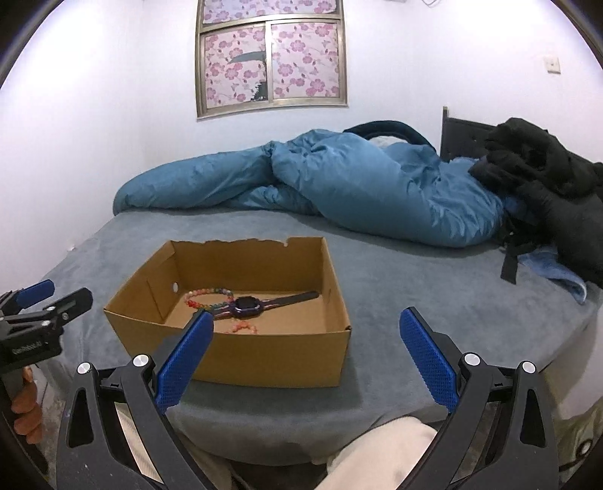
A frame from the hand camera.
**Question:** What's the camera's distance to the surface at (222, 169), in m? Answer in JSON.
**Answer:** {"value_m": 0.761}

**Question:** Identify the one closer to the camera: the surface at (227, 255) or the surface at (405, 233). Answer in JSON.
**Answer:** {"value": "surface at (227, 255)"}

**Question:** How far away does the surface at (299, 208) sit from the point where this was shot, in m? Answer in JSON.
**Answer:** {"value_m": 0.733}

